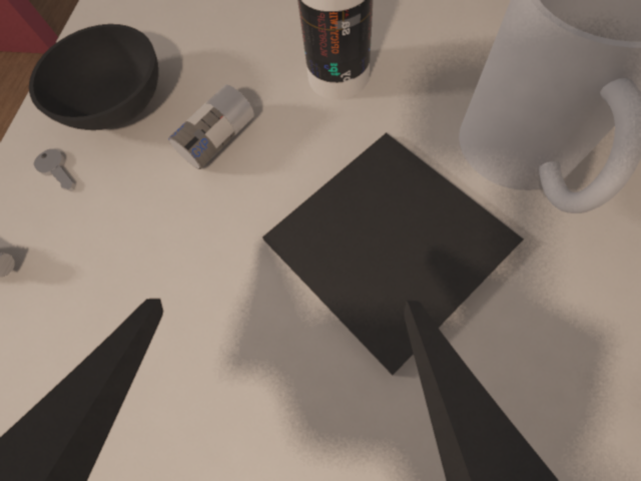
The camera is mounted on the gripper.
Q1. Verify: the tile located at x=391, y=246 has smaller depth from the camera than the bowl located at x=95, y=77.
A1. Yes.

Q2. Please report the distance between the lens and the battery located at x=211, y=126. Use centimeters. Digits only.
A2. 23.1

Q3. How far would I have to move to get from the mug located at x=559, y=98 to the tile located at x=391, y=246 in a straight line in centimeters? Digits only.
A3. 10.1

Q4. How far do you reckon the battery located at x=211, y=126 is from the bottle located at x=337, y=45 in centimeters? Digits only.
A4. 8.7

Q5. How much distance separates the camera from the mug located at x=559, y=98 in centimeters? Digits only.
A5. 16.2

